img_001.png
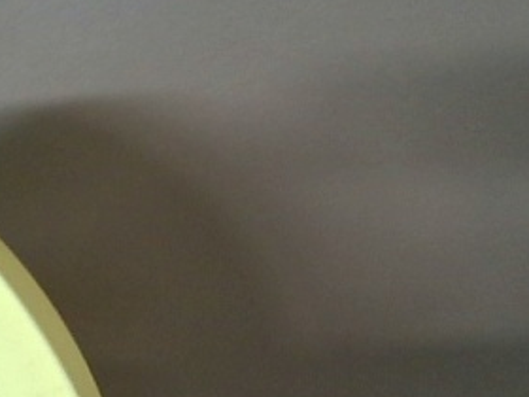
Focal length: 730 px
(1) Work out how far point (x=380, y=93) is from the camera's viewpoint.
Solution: 8.9 in
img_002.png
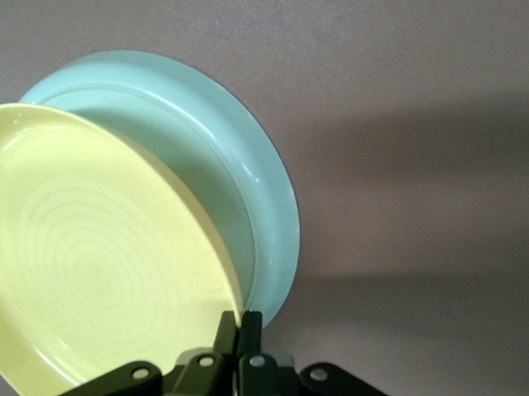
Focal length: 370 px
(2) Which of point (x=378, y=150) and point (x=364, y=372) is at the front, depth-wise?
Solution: point (x=378, y=150)
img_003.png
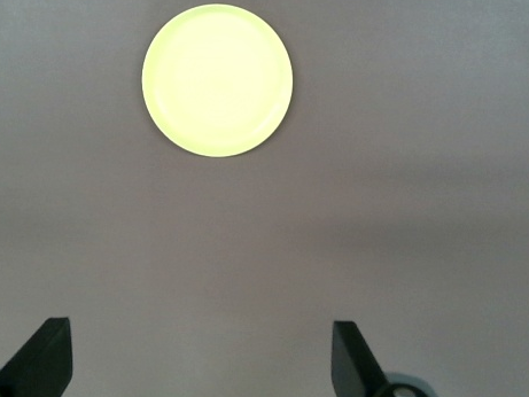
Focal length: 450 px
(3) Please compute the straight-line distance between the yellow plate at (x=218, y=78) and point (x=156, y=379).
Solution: 17.7 in
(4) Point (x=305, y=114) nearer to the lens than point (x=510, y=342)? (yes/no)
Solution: yes
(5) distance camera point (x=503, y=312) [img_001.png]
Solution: 9.3 in
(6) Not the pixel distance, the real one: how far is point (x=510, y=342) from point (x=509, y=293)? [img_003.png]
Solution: 3.2 in
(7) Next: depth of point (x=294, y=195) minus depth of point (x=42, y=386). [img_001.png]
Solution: 3.3 in
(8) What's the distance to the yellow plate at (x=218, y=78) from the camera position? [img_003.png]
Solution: 21.6 in
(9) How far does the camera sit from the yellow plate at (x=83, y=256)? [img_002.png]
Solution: 7.9 in
